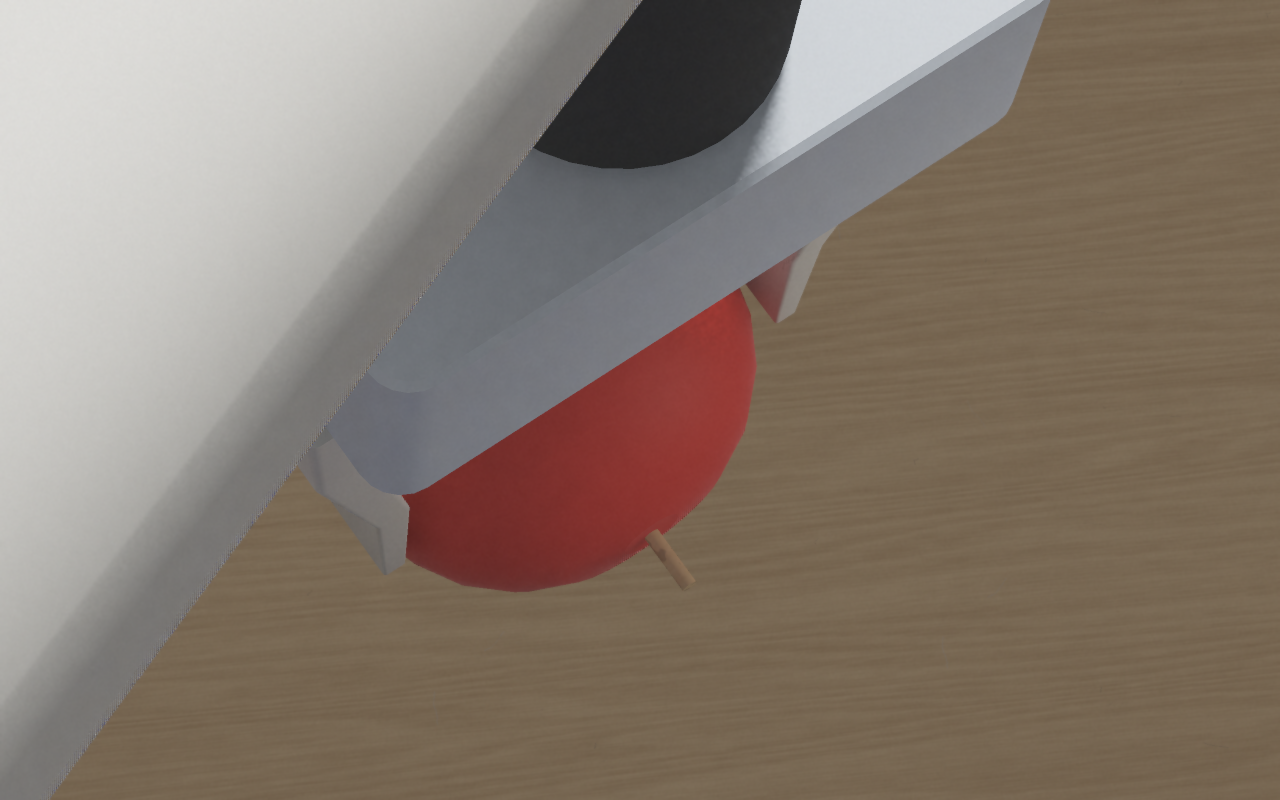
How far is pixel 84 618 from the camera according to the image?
368 millimetres

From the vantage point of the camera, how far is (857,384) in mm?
2206

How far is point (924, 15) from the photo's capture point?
0.625m

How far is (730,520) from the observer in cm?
215.9

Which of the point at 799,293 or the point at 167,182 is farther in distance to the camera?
the point at 799,293

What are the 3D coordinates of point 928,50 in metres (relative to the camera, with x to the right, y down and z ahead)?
(0.037, -0.045, 0.624)

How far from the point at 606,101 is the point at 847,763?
152.5 cm

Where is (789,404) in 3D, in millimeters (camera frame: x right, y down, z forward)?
(67, 2, 2196)

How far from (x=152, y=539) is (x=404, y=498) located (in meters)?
0.361

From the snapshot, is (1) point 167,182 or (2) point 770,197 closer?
(1) point 167,182

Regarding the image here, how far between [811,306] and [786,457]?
8.3cm

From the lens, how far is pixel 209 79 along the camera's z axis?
38.3 centimetres

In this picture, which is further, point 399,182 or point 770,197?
point 770,197

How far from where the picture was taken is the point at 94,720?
1.229ft

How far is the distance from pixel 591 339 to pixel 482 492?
10.2cm

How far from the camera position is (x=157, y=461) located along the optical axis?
373mm

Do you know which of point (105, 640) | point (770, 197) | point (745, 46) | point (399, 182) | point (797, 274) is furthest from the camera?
point (797, 274)

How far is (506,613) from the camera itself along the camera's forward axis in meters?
2.120

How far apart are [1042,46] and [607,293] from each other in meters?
1.722

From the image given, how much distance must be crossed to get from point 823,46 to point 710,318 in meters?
0.120

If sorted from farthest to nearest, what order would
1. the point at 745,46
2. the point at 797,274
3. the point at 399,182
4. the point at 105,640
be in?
the point at 797,274 > the point at 745,46 > the point at 399,182 > the point at 105,640

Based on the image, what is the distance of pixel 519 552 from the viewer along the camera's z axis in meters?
0.737

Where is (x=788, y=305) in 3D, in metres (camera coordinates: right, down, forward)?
(0.023, -0.015, 0.753)
